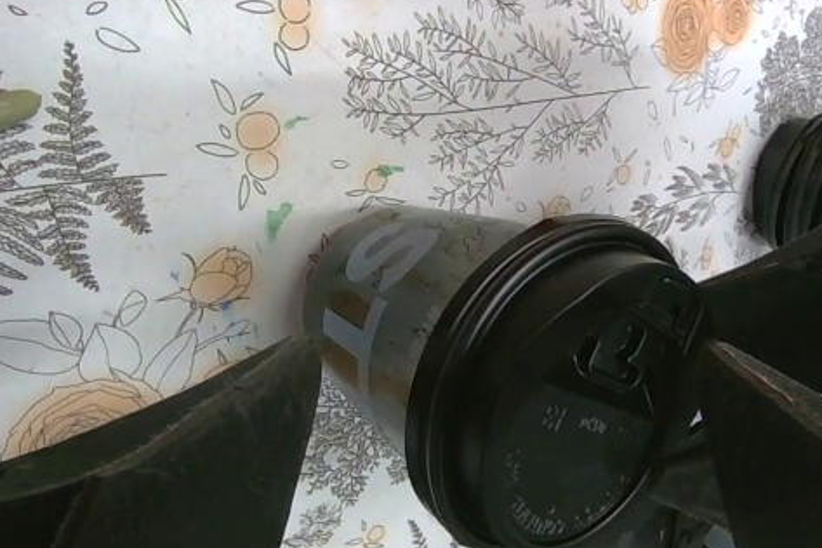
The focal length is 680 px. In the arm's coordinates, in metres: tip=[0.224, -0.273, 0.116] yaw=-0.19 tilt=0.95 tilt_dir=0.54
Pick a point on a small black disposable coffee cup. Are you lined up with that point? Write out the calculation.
Small black disposable coffee cup: pixel (515, 354)
Where the gripper would land if lowered straight down: (508, 354)
Gap right in the image ≈ -0.005 m
Gap up in the image ≈ 0.003 m
Image right, in the arm's axes = (cos(yaw), sin(yaw)) = (cos(-0.19), sin(-0.19)) = (0.982, -0.189)
Image up, in the arm's axes = (-sin(yaw), cos(yaw)) = (0.189, 0.982)
Move = gap right × image right + gap up × image up = -0.005 × (0.982, -0.189) + 0.003 × (0.189, 0.982) = (-0.004, 0.004) m
Target = tip + move = (0.224, -0.273) + (-0.004, 0.004) = (0.220, -0.269) m
Length of the move = √((-0.004)² + 0.004²) = 0.006 m
Lined up (within 0.02 m)? 0.006 < 0.02, so yes
